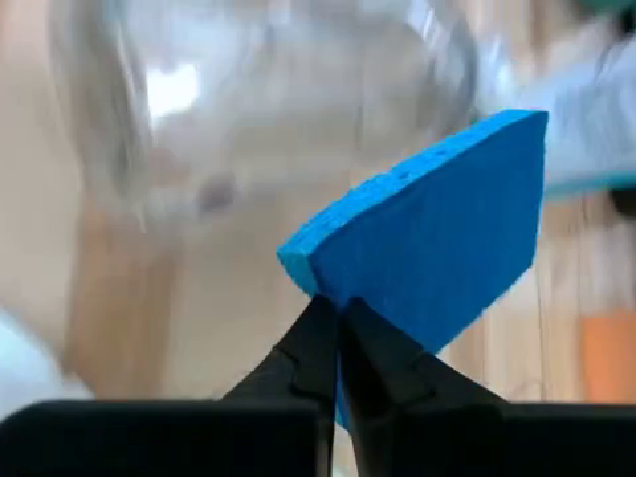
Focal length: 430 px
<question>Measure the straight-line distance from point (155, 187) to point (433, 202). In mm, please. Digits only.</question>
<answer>115</answer>
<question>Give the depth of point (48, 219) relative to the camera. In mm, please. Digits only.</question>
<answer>150</answer>
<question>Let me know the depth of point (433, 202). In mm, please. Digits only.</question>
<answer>120</answer>
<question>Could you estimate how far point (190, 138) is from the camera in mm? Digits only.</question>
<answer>189</answer>
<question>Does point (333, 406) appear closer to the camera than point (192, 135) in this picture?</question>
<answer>Yes</answer>
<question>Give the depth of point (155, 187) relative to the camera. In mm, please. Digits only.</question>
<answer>176</answer>
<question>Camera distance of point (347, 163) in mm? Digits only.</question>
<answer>245</answer>
